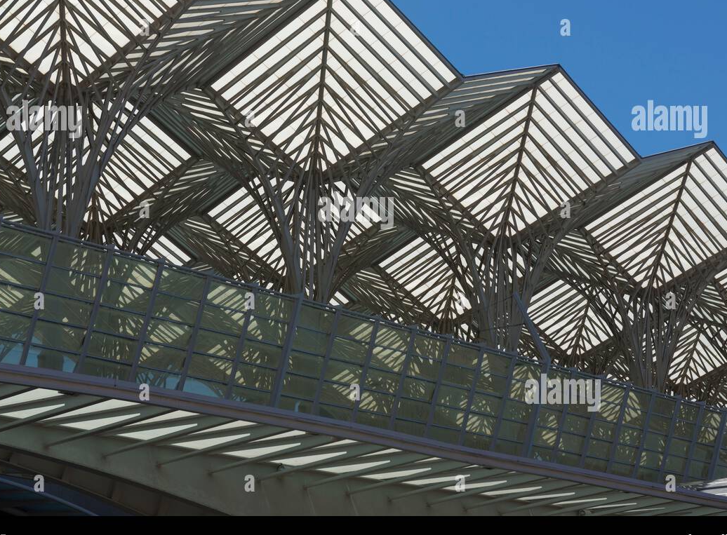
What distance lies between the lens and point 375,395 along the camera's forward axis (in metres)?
21.1

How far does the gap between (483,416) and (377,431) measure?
11.7 feet

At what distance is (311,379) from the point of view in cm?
2016

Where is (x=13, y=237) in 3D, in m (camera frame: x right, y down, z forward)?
(-5.47, -0.47, 15.94)

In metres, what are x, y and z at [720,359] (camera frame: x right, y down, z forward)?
(23.16, 5.96, 66.78)

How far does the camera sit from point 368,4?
2900 centimetres

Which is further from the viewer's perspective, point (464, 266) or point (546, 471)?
point (464, 266)

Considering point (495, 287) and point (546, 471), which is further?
point (495, 287)

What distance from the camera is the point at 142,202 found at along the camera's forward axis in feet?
136

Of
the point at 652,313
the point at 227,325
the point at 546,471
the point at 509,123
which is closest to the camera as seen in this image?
the point at 227,325

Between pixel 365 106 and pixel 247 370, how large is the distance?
15.7m

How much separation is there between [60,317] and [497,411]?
10.8 metres

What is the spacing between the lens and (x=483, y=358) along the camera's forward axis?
23.2 m

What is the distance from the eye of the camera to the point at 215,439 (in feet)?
67.7

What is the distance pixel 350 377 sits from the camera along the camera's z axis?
20855mm

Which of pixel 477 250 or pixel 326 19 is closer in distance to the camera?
pixel 326 19

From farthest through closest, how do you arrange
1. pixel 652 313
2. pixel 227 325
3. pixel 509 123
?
pixel 652 313 > pixel 509 123 > pixel 227 325

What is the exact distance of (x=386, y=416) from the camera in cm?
2121

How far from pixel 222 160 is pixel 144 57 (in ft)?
22.8

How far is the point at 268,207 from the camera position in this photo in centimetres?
3397

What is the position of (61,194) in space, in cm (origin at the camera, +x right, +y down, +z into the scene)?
(-783, -189, 2642)

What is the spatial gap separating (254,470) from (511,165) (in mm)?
18904

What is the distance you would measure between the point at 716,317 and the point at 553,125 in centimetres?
2150
